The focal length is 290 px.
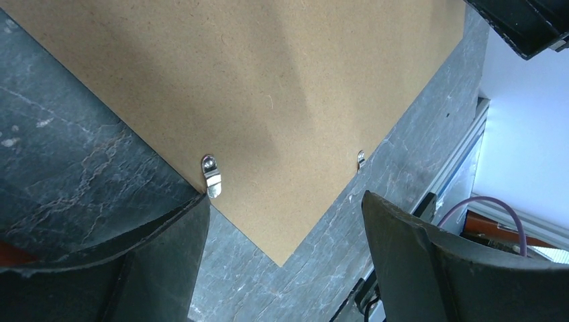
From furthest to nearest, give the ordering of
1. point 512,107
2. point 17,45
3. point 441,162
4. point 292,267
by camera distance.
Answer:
point 512,107 > point 441,162 > point 292,267 > point 17,45

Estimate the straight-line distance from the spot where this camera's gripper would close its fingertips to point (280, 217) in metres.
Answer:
0.056

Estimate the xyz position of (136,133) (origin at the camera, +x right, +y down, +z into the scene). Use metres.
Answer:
(-0.061, -0.011, 0.115)

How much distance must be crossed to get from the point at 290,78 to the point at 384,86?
0.107 m

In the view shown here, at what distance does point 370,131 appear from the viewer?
0.243 metres

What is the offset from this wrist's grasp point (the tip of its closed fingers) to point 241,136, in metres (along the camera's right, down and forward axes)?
(-0.023, -0.032, 0.002)

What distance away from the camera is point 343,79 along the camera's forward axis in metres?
0.193

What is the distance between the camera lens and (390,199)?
13.34 inches

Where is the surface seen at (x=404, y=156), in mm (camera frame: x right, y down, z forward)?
(128, -6, 323)

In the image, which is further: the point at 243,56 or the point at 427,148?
the point at 427,148

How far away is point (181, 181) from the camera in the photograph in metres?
0.138

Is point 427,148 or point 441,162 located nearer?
point 427,148

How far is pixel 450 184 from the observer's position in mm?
498

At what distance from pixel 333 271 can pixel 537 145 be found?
1.517 feet

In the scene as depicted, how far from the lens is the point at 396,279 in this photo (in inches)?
4.10

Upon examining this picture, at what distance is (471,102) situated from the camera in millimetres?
431

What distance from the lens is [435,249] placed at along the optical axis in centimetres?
8.1

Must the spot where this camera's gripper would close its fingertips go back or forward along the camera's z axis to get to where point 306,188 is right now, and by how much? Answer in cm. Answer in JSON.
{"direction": "forward", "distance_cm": 6.0}

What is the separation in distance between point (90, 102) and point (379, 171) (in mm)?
248

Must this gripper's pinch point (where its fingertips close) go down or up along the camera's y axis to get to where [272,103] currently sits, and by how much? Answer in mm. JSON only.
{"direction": "up", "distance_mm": 50}

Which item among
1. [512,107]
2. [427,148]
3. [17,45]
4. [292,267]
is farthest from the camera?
[512,107]

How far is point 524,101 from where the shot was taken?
0.464 meters

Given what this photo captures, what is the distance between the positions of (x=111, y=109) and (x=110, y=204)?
0.040 meters

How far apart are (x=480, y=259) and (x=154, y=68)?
0.397ft

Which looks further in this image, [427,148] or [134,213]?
[427,148]

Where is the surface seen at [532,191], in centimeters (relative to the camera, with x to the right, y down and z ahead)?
(49.3, 5.9, 58.4)

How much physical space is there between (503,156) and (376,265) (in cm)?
58.8
